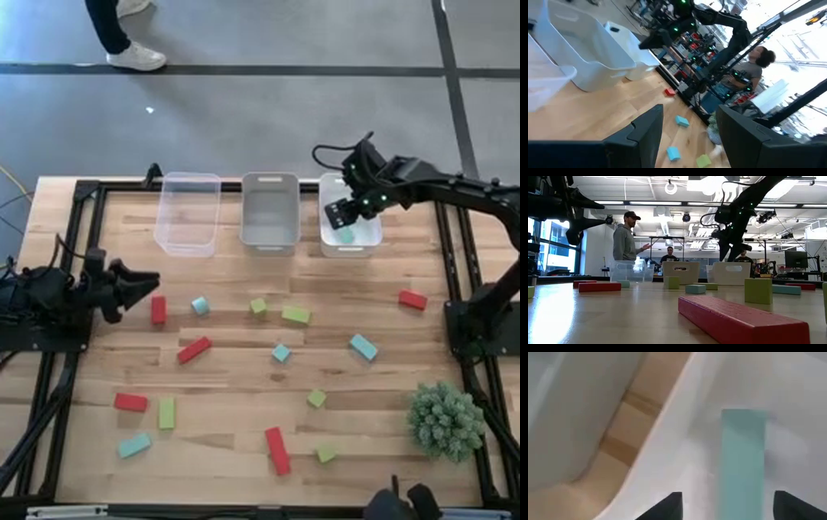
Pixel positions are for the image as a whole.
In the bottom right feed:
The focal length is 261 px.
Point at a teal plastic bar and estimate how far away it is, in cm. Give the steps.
Location: (743, 475)
Edges: (719, 475), (764, 477)
Apparent size = sqrt((764 - 719)^2 + (477 - 475)^2) = 45 px
True size: about 3.1 cm
Distance from the camera = focal length * true size / apparent size = 261 * 3.1 / 45 = 18.0 cm
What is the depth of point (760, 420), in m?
0.179
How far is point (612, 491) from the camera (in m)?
0.215
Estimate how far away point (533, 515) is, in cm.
22.6
